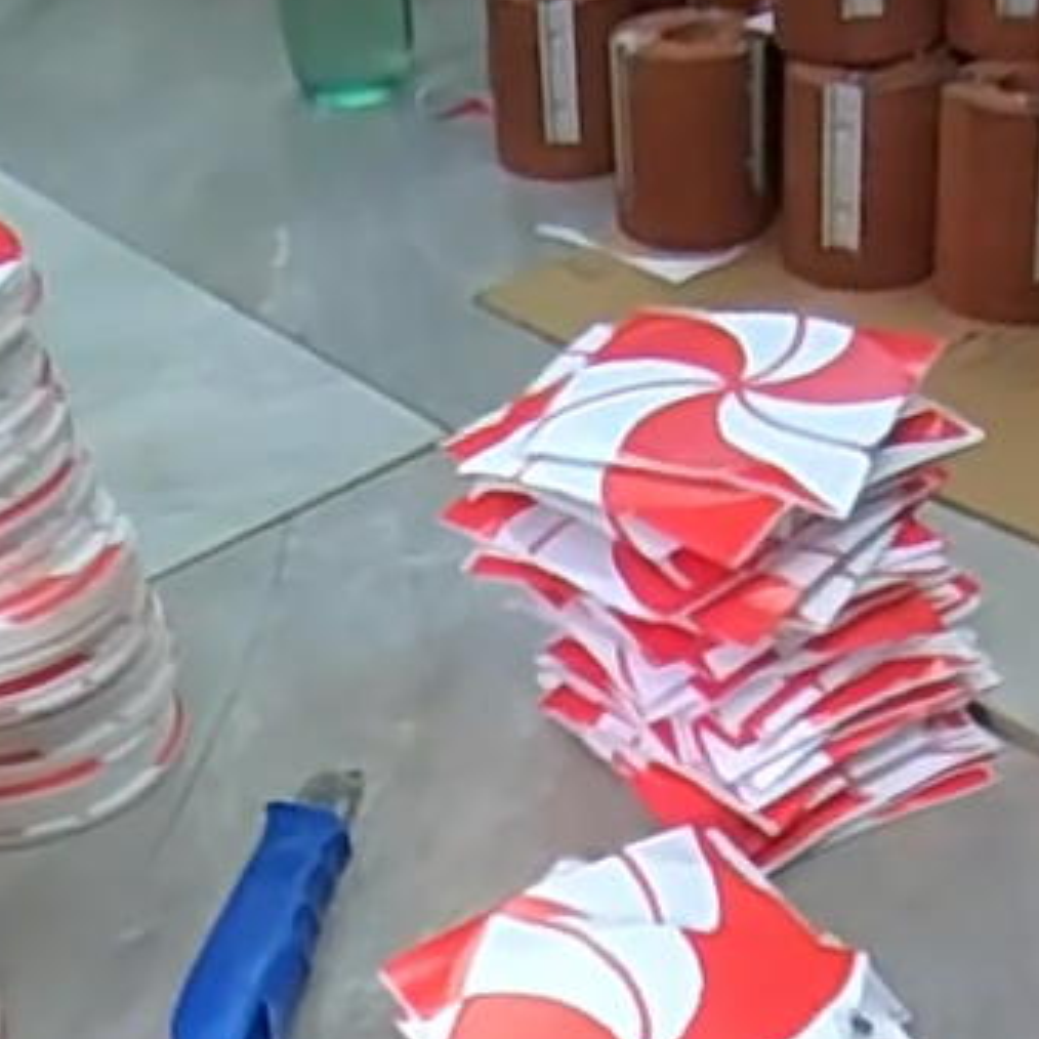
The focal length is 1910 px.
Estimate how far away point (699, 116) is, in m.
0.918
